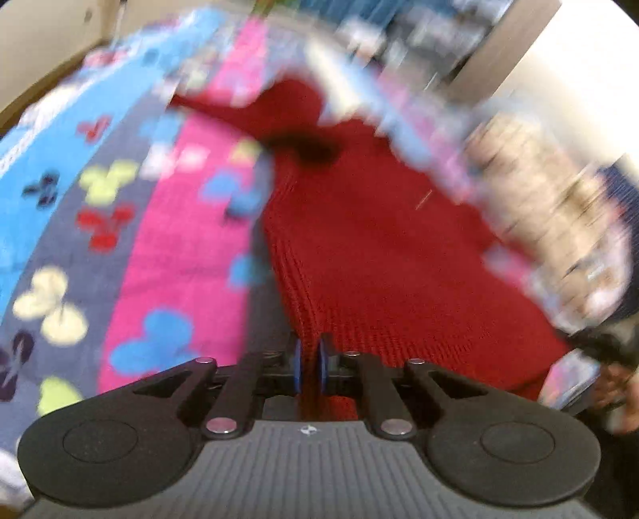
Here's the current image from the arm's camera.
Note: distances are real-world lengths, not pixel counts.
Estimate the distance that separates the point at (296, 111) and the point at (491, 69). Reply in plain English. roughly 95.2 inches
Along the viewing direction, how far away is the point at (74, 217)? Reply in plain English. Maybe 8.6 inches.
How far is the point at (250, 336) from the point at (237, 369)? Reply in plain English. Somewhere around 6.4 inches.
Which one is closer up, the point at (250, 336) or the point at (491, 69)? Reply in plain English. The point at (250, 336) is nearer.
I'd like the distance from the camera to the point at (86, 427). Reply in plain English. The point at (86, 427) sits about 1.9 inches away.
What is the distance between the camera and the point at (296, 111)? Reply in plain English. Estimated at 16.3 inches.
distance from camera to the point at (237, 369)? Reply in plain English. That's 3.5 inches.
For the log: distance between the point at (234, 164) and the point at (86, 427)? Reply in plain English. Roughly 14.6 inches in a straight line.
